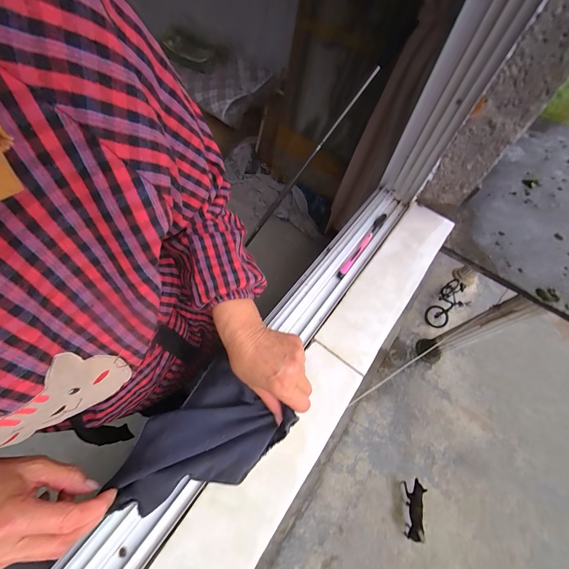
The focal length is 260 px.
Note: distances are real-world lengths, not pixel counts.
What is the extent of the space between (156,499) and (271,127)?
1.844m

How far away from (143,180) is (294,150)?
167.4 cm

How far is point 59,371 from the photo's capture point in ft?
0.650

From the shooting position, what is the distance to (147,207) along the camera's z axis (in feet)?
0.582

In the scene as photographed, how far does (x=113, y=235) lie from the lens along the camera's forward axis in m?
0.177

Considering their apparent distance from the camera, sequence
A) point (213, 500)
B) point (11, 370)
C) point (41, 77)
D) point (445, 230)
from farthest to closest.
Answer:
1. point (445, 230)
2. point (213, 500)
3. point (11, 370)
4. point (41, 77)

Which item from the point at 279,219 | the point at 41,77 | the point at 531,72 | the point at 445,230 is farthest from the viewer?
the point at 279,219

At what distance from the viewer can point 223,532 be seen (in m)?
0.290

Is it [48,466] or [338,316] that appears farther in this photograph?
[338,316]

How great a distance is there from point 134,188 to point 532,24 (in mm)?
513

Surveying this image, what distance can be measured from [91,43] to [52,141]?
0.185 feet

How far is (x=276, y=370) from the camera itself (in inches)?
11.65

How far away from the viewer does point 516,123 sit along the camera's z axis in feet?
1.275

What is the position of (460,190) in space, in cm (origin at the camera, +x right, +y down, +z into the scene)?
(34.3, -18.4, 49.9)

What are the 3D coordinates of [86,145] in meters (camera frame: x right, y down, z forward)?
(-0.117, -0.082, 0.151)

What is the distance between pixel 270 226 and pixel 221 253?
1.558 m

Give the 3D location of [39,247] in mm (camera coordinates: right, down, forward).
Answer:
(-152, -23, 159)

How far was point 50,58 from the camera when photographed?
129 millimetres

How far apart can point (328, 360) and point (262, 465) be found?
16.3 cm

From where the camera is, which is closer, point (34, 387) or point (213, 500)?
point (34, 387)

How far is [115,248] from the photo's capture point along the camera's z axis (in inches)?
7.19

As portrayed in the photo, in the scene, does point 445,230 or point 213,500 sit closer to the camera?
point 213,500

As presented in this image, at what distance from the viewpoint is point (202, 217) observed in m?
0.307
